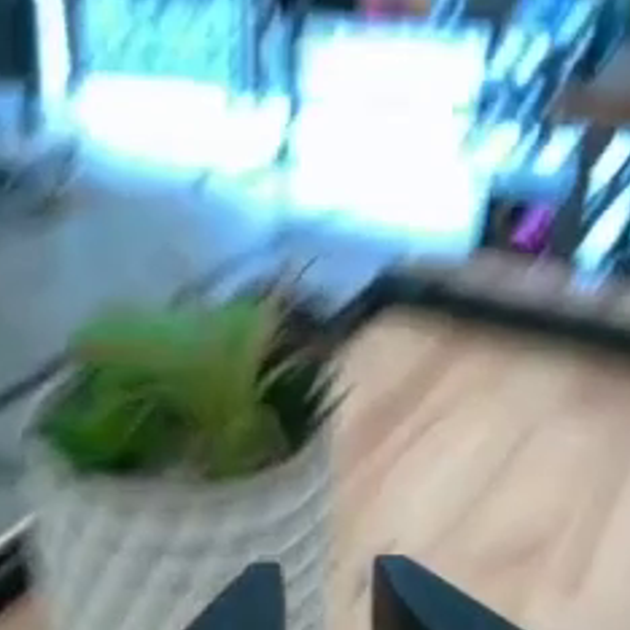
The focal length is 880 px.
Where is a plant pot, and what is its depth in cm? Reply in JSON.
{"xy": [144, 542], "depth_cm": 32.9}
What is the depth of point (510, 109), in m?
3.22
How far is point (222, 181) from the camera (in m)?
4.03
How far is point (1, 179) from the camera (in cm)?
370.8
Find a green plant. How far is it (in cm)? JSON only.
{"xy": [197, 391], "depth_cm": 32.1}
